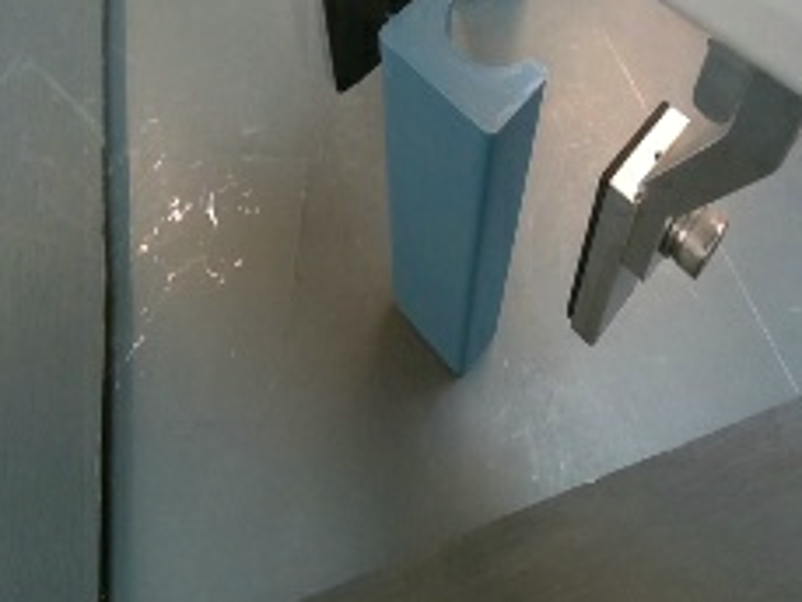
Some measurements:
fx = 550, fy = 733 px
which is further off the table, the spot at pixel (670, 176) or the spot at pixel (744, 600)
spot at pixel (670, 176)
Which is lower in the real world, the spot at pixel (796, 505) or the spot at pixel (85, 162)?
spot at pixel (85, 162)
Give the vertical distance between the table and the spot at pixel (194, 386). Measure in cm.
0.0
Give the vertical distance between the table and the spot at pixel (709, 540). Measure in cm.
3.9
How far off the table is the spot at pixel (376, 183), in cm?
0.0
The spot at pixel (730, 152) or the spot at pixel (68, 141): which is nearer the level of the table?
spot at pixel (68, 141)
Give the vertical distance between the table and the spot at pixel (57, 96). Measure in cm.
2.3
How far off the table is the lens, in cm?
19.2
